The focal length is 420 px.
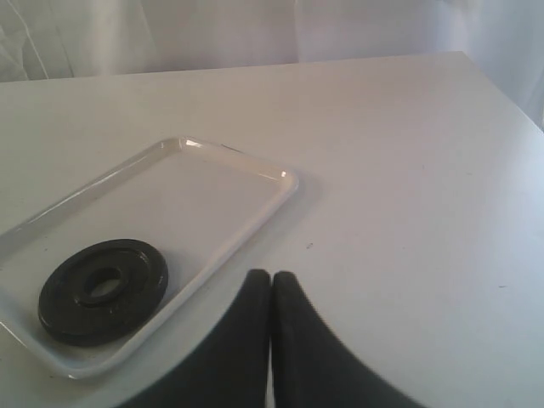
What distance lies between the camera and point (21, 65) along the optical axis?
30.47 inches

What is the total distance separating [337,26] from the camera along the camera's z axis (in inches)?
27.47

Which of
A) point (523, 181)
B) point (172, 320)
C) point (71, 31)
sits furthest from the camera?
point (71, 31)

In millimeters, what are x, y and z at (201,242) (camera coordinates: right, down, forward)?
(-65, 55, 387)

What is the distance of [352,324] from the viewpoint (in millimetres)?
301

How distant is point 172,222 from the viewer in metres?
0.417

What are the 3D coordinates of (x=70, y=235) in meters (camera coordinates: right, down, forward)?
(-0.198, 0.051, 0.416)

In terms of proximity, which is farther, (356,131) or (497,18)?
(497,18)

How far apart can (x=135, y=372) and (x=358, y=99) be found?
1.477 ft

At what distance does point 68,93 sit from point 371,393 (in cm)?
78.5

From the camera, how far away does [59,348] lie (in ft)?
1.013

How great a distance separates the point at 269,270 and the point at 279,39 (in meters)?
0.485

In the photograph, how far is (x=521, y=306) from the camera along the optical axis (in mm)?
298

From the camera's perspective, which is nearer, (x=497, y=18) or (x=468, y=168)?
(x=468, y=168)

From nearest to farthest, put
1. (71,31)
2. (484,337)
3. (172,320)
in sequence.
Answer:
(484,337) < (172,320) < (71,31)

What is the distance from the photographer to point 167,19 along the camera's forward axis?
705 millimetres

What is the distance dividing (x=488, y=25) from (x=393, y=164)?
0.371 m

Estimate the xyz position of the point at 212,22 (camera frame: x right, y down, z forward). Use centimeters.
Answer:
(-9.9, -27.0, 70.5)

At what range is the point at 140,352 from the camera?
0.301 m

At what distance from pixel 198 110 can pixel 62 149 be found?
0.191 m

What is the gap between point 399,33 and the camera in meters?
0.696

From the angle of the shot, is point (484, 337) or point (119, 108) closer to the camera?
point (484, 337)

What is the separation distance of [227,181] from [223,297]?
0.527 ft
